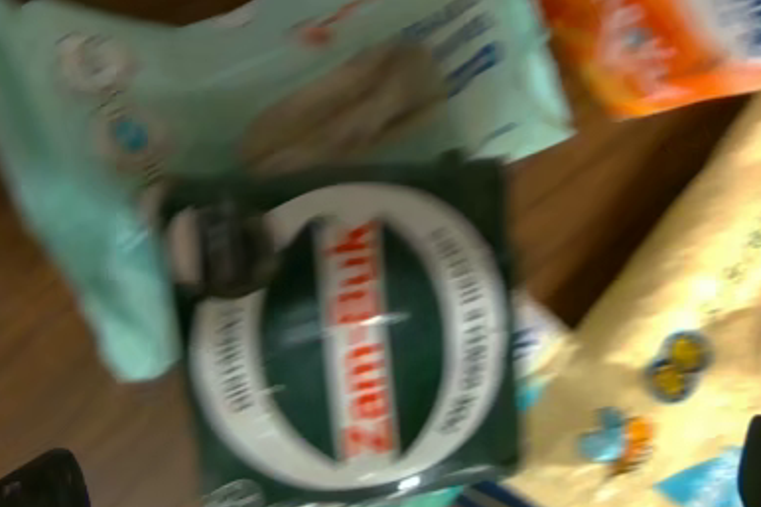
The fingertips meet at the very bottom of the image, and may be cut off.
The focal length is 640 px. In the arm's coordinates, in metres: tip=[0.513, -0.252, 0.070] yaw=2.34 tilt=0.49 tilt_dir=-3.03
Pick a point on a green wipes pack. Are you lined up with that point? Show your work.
Green wipes pack: at (81, 68)
Going straight down, the gripper lands at: (357, 442)
Error right in the image: about -0.047 m
Error up in the image: about 0.066 m
Image right, in the arm's axes = (cos(yaw), sin(yaw)) = (cos(2.34), sin(2.34)) = (-0.696, 0.718)
Image up, in the arm's axes = (-sin(yaw), cos(yaw)) = (-0.718, -0.696)
Move = error right * image right + error up * image up = -0.047 * (-0.696, 0.718) + 0.066 * (-0.718, -0.696) = (-0.015, -0.080) m
New position = tip + move = (0.513, -0.252) + (-0.015, -0.080) = (0.498, -0.332) m
Distance to move = sqrt((-0.015)^2 + (-0.080)^2) = 0.081 m
Lined up (within 0.02 m)? 0.081 >= 0.02, so no
